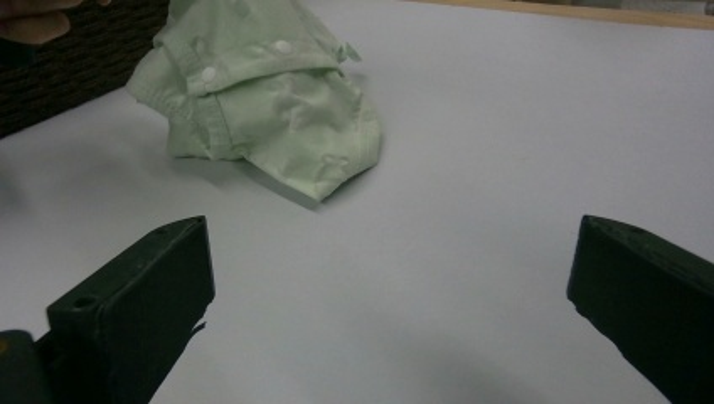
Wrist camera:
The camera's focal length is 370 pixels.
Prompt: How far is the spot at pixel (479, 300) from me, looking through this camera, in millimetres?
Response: 150 millimetres

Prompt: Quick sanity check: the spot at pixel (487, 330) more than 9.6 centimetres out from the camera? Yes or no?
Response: yes

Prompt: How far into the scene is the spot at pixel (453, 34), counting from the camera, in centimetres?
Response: 36.0 centimetres

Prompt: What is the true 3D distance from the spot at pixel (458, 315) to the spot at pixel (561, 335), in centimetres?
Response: 3.7 centimetres

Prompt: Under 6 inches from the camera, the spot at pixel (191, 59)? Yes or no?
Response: no

